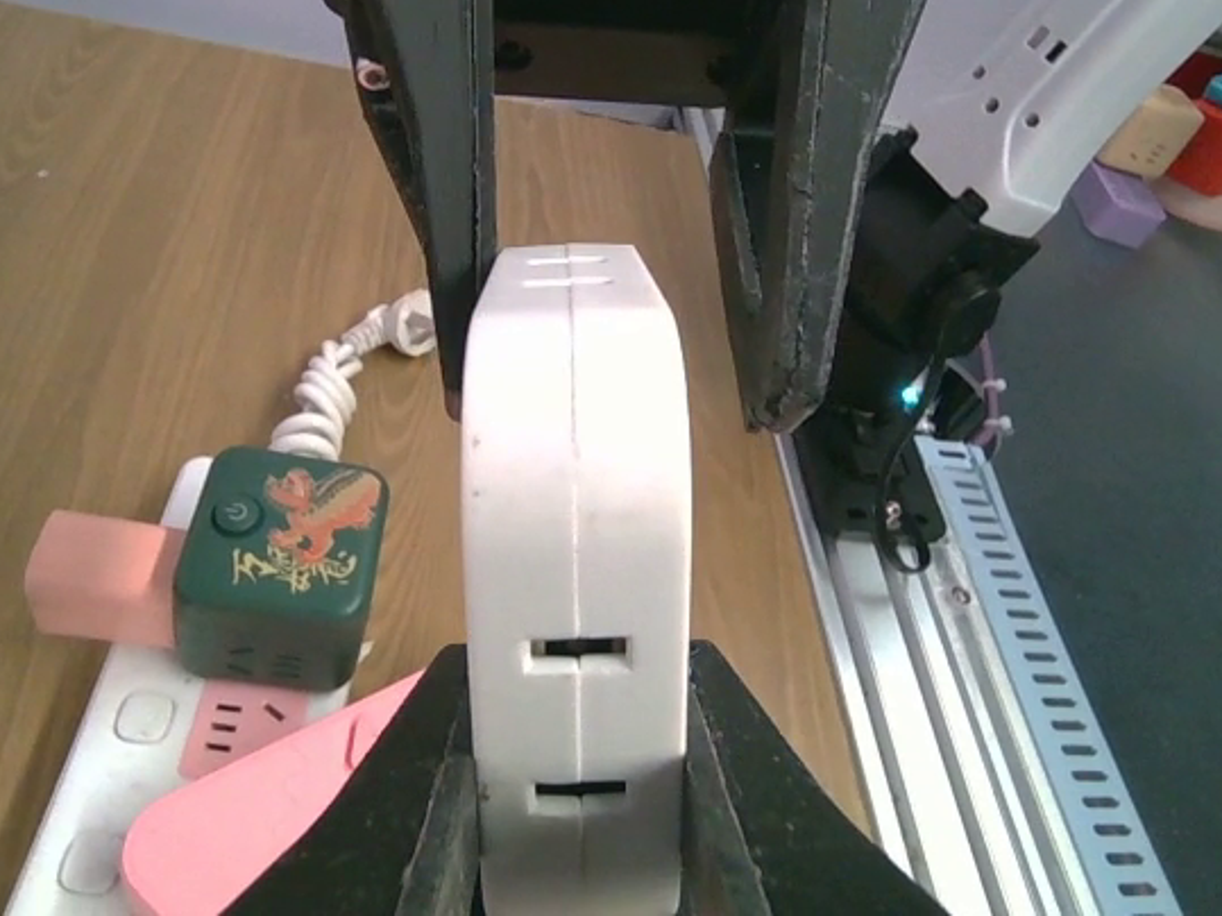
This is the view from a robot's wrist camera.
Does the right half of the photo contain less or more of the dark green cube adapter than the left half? Less.
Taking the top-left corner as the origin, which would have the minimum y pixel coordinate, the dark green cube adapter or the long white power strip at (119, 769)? The dark green cube adapter.
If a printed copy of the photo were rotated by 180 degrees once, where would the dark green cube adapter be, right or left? Right.
